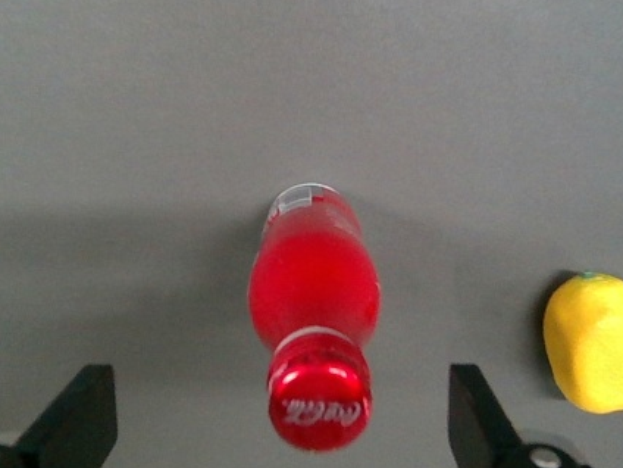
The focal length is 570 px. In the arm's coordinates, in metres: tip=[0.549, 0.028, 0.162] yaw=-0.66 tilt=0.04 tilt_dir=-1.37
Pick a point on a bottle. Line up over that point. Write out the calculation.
Bottle: at (315, 283)
Spot straight below the gripper: (275, 374)
Offset right in the image ≈ 0.012 m
Offset up in the image ≈ 0.013 m
Image right, in the arm's axes = (cos(yaw), sin(yaw)) = (cos(-0.66), sin(-0.66)) = (0.790, -0.613)
Image up, in the arm's axes = (-sin(yaw), cos(yaw)) = (0.613, 0.790)
Move = offset right * image right + offset up * image up = 0.012 * (0.790, -0.613) + 0.013 * (0.613, 0.790) = (0.017, 0.003) m
New position = tip + move = (0.549, 0.028) + (0.017, 0.003) = (0.566, 0.031) m
Length of the move = sqrt(0.017^2 + 0.003^2) = 0.017 m
Lined up already (within 0.02 m)? 0.017 < 0.02, so yes
